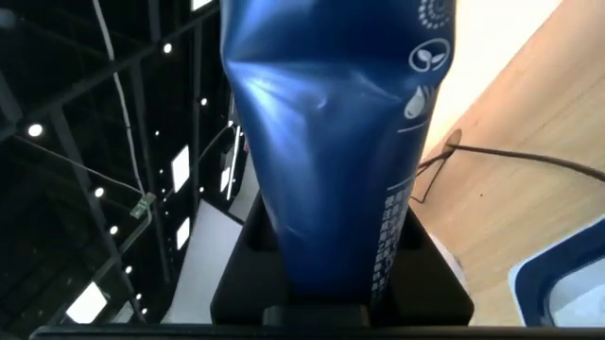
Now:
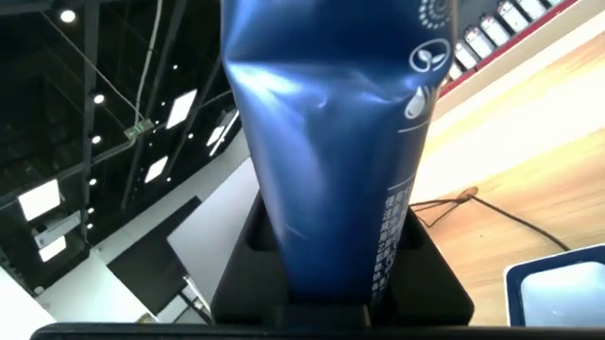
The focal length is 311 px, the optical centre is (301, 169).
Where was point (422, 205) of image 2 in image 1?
hidden
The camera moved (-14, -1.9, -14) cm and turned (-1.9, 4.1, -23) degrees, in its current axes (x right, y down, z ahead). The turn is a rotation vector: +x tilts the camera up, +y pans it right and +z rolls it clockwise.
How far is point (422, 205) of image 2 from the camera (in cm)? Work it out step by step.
In image 1: hidden, so can't triangulate
Depth by eye ≈ 70.9 cm
